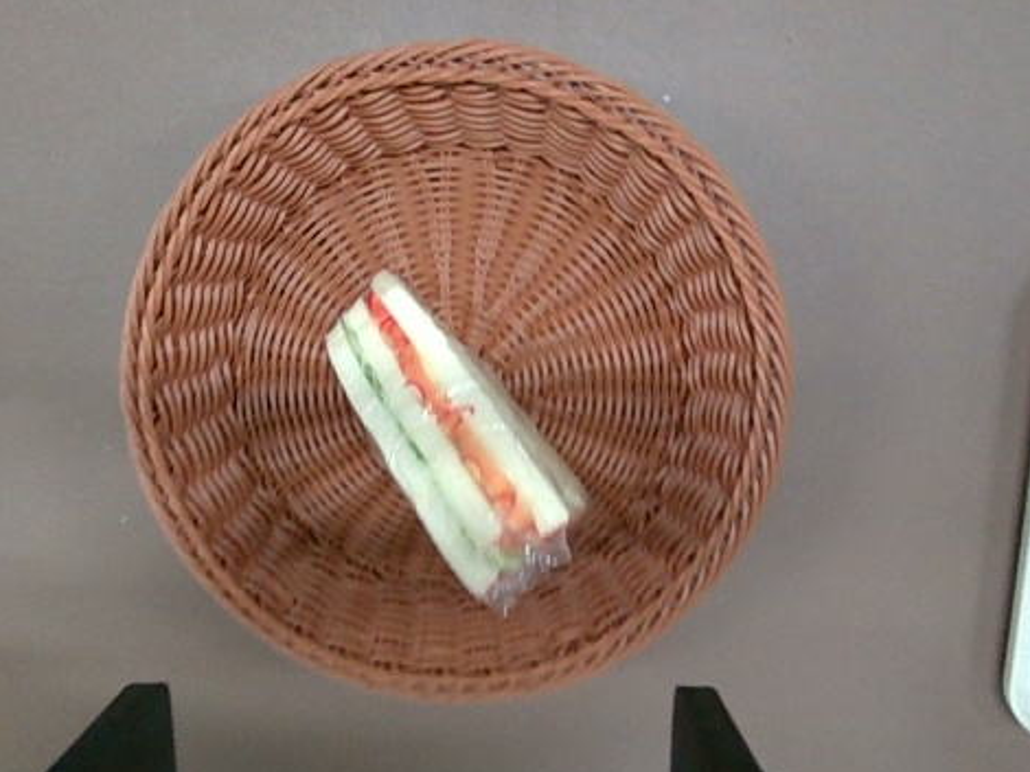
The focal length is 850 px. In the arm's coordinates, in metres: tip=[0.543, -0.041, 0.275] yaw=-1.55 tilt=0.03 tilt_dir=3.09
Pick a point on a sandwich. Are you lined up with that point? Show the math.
Sandwich: at (450, 437)
Where the gripper would land: (459, 478)
Error right in the picture ≈ -0.004 m
Error up in the picture ≈ 0.014 m
Picture right, in the arm's axes = (cos(yaw), sin(yaw)) = (cos(-1.55), sin(-1.55)) = (0.021, -1.000)
Picture up, in the arm's axes = (-sin(yaw), cos(yaw)) = (1.000, 0.021)
Move = error right × picture right + error up × picture up = -0.004 × (0.021, -1.000) + 0.014 × (1.000, 0.021) = (0.014, 0.004) m
Goal = tip + move = (0.543, -0.041) + (0.014, 0.004) = (0.557, -0.037) m
Distance to move = √(0.014² + 0.004²) = 0.015 m
Lined up (within 0.02 m)? 0.015 < 0.02, so yes
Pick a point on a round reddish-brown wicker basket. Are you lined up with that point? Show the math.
Round reddish-brown wicker basket: at (224, 220)
Where the gripper would land: (459, 478)
Error right in the picture ≈ -0.102 m
Error up in the picture ≈ 0.100 m
Picture right, in the arm's axes = (cos(yaw), sin(yaw)) = (cos(-1.55), sin(-1.55)) = (0.021, -1.000)
Picture up, in the arm's axes = (-sin(yaw), cos(yaw)) = (1.000, 0.021)
Move = error right × picture right + error up × picture up = -0.102 × (0.021, -1.000) + 0.100 × (1.000, 0.021) = (0.098, 0.104) m
Goal = tip + move = (0.543, -0.041) + (0.098, 0.104) = (0.641, 0.063) m
Distance to move = √(0.098² + 0.104²) = 0.143 m
Lined up (within 0.02 m)? 0.143 ≥ 0.02, so no
